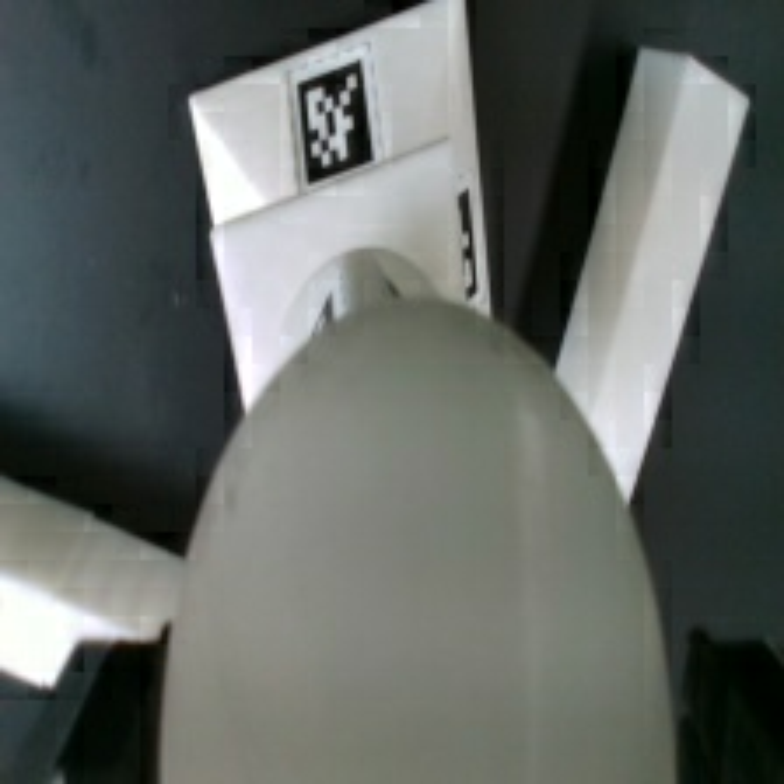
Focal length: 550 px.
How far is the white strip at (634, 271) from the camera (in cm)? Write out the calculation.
True size ≈ 3.4 cm
Edges: (585, 259), (690, 286)
Size in pixels = √((690 - 585)² + (286 - 259)²) = 108 px
Depth = focal length · true size / size in pixels = 550 · 3.4 / 108 = 17.3 cm
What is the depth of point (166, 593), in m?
0.20
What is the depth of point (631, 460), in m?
0.18
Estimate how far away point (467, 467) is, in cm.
6.6
